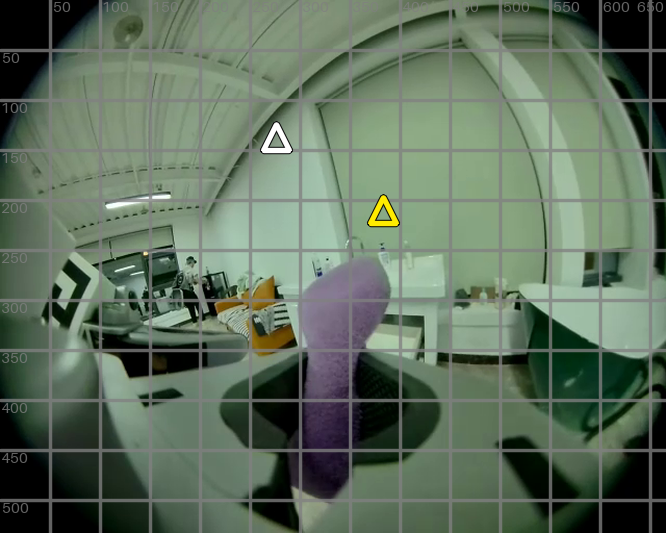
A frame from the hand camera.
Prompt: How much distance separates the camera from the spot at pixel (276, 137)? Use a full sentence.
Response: The spot at pixel (276, 137) is at a depth of 1.43 meters.

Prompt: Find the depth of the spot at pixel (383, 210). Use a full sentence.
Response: The spot at pixel (383, 210) is at a depth of 1.16 meters.

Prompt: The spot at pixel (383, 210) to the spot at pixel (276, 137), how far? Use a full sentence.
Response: In the real scene, the spot at pixel (383, 210) and the spot at pixel (276, 137) are separated by 1.50 meters, point to point.

